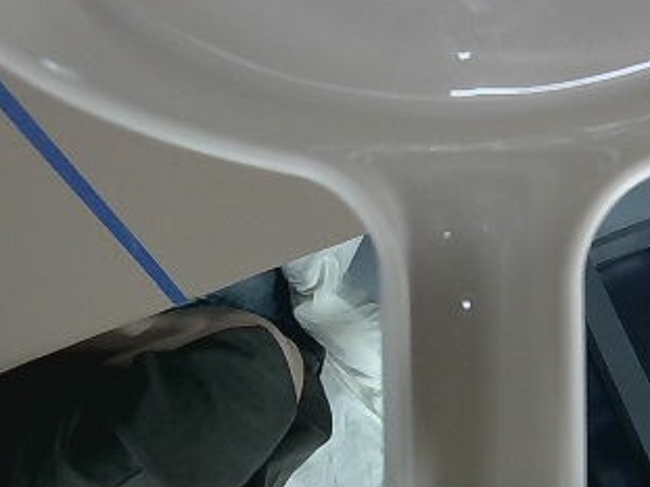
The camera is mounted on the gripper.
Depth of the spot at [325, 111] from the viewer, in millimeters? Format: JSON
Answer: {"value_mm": 190}
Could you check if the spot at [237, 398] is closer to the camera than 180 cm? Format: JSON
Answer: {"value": true}
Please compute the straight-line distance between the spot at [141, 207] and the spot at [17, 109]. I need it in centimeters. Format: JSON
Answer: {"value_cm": 9.8}
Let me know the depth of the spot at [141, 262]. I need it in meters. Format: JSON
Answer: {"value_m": 0.623}
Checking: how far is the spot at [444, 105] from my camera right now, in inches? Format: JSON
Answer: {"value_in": 7.9}
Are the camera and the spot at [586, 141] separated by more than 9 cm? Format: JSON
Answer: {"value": true}
